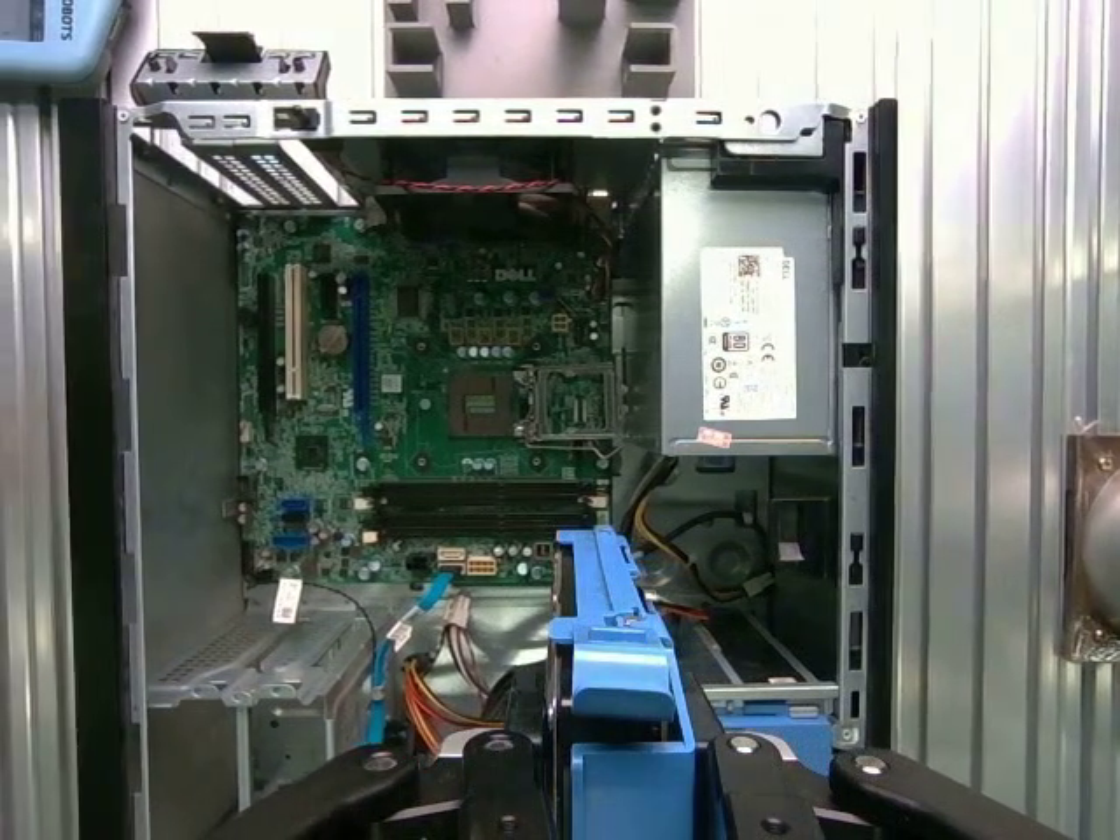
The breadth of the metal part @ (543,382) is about 2 inches.
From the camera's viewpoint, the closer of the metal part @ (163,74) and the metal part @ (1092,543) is the metal part @ (163,74).
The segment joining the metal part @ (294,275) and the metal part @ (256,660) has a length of 9 inches.
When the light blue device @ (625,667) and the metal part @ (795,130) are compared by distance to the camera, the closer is the light blue device.
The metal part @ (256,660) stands 6 inches high.
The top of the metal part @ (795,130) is 7 inches above the table.
